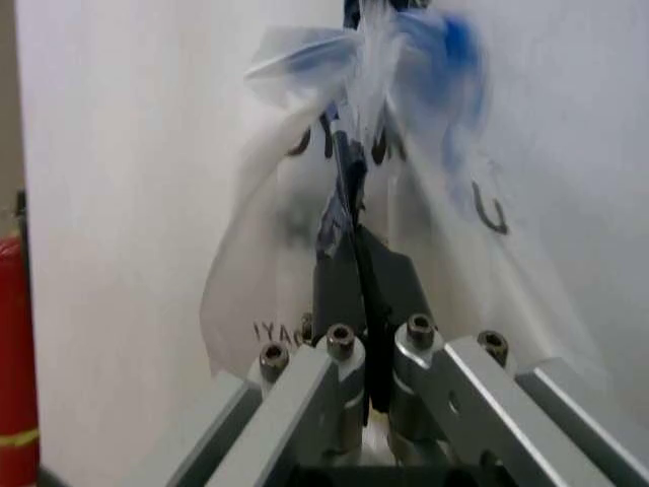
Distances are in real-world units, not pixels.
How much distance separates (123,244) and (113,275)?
0.169 feet

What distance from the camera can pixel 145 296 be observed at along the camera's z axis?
1.623 ft

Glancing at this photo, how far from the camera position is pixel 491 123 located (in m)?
0.263

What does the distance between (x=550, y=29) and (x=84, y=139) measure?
0.660 m

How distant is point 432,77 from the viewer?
274 mm

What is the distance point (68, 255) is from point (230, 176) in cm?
42.3

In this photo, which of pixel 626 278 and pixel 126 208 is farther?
pixel 126 208

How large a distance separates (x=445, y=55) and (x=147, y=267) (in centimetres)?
44.7

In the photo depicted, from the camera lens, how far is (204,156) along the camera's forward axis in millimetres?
420

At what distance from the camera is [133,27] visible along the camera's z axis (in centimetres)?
47.8

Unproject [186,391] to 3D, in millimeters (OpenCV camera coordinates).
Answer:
(-190, 152, 459)

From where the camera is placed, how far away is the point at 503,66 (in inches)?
10.11

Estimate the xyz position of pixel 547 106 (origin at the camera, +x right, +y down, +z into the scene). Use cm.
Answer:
(17.1, -8.0, 24.4)

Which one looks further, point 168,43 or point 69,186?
point 69,186

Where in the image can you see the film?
(294,203)

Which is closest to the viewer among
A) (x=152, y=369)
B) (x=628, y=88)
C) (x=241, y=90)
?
(x=628, y=88)

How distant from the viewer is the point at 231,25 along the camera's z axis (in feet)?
1.272

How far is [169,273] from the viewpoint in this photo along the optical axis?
464mm
